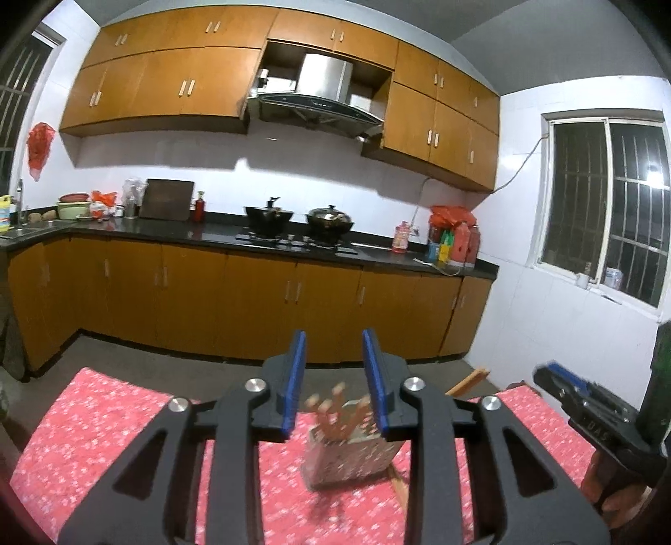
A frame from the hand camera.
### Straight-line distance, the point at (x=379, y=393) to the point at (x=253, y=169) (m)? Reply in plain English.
Roughly 1.9 m in a straight line.

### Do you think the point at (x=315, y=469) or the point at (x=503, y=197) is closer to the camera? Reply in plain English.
The point at (x=315, y=469) is nearer.

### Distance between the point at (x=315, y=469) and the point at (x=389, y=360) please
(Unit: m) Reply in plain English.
Roughly 0.3 m in a straight line.

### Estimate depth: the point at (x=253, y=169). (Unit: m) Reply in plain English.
Looks like 1.7 m.

